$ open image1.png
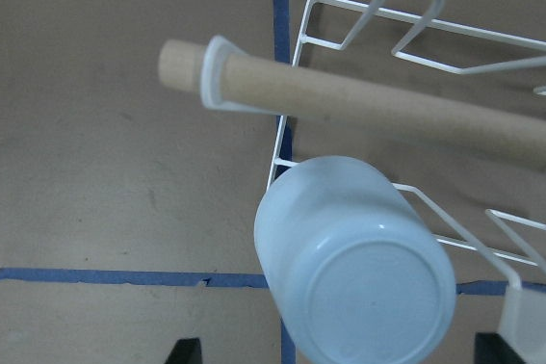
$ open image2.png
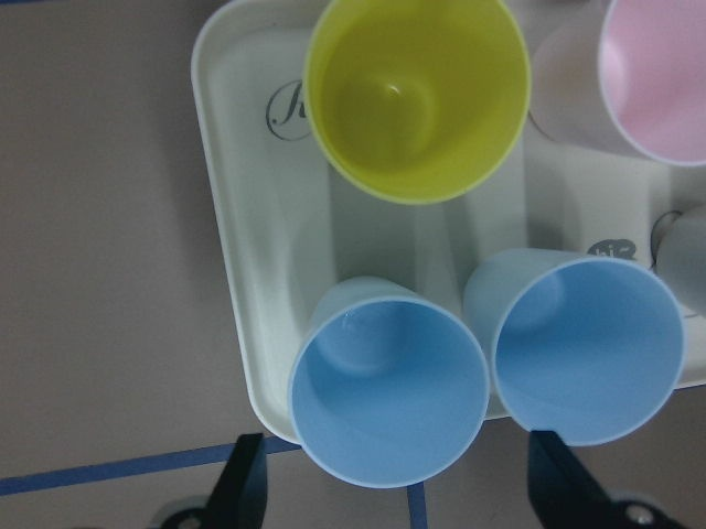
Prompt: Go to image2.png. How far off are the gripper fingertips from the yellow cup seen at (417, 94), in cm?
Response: 16.5 centimetres

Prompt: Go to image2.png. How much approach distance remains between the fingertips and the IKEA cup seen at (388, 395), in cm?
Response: 9.0 centimetres

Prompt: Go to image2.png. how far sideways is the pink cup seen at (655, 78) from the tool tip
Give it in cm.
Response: right: 12.9 centimetres

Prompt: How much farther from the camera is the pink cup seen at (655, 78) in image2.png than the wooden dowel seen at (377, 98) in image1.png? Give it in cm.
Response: 12.5 centimetres

